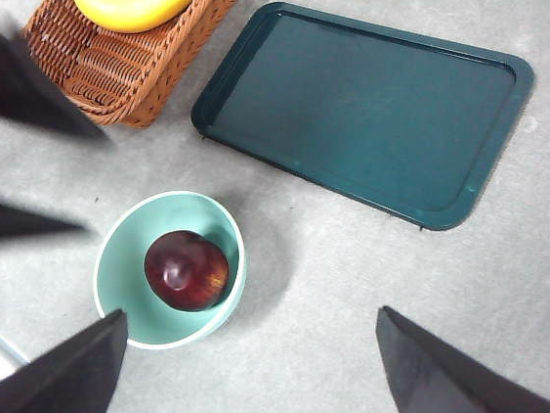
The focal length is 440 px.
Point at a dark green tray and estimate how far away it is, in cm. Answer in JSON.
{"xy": [365, 110], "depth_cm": 38.4}
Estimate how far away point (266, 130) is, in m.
0.406
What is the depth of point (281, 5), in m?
0.452
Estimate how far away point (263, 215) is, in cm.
37.9
